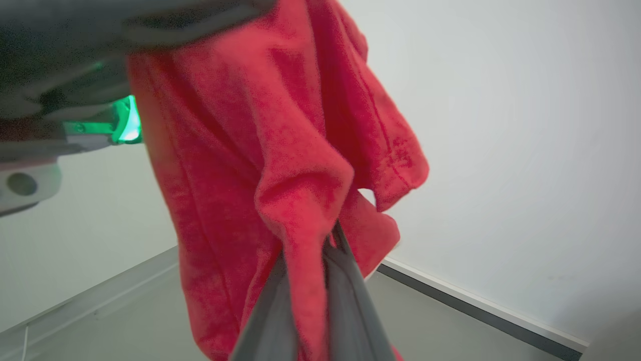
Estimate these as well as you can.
> Report the point-to-point distance between pixel (518, 29) and pixel (463, 167). Report lengths in cm. A rough figure will do.
26 cm.
> How far off is pixel (535, 187) from whoever took this picture in cm? A rough figure will do.
45 cm.
> What's the distance to pixel (518, 29) from the camera position in cm? A rough figure will do.
38 cm.
